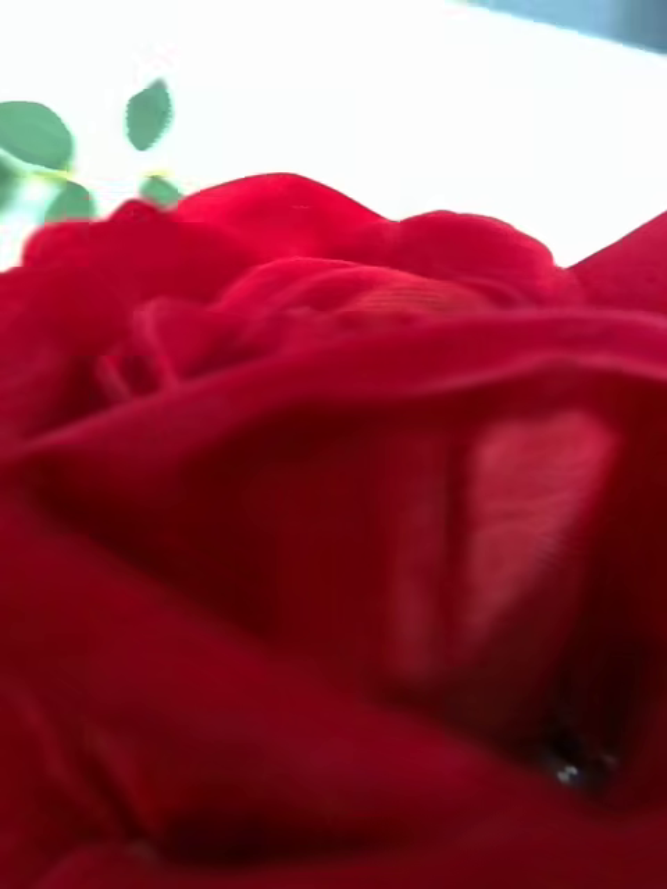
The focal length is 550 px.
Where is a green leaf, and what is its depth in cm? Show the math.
Pixel: (38, 134)
Edges: (36, 103), (36, 164)
Apparent size = 164 − 103 = 61 px
Real size ≈ 2.8 cm
Depth = focal length × real size / apparent size = 550 × 2.8 / 61 = 25.2 cm
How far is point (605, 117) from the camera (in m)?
0.36
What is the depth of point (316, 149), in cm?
30.4
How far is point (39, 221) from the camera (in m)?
0.26
